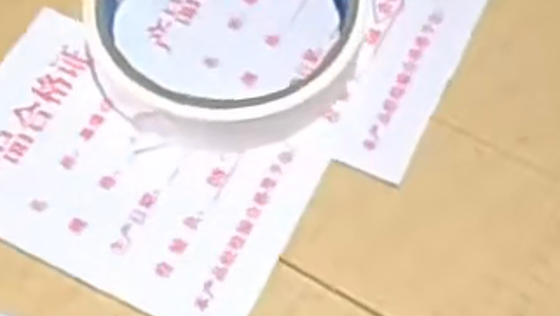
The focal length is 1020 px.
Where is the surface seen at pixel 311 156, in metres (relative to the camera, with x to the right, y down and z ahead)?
(0.009, -0.001, 0.307)

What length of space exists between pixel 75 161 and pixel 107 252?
0.032 meters

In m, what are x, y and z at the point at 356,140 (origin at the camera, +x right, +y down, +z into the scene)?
(0.023, -0.005, 0.310)

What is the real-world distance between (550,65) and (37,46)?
0.164m

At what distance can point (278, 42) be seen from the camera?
0.328 meters

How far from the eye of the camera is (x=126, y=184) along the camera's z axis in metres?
0.300

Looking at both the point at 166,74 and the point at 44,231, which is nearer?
the point at 44,231

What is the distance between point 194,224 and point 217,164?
2.0 centimetres

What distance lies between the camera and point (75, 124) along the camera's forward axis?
1.017 ft

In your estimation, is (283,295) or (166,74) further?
(166,74)

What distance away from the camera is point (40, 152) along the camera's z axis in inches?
11.97

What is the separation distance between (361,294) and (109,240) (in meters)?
0.073

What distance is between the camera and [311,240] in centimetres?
29.4

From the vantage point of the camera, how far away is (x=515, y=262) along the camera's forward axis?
29.6 cm

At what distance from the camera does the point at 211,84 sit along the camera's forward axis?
318 millimetres

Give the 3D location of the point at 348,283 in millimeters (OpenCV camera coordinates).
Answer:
(19, 35, 289)

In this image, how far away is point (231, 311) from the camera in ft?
0.924

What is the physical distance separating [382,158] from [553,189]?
5.1 centimetres

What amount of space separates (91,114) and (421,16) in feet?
0.366

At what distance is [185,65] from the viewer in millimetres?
321
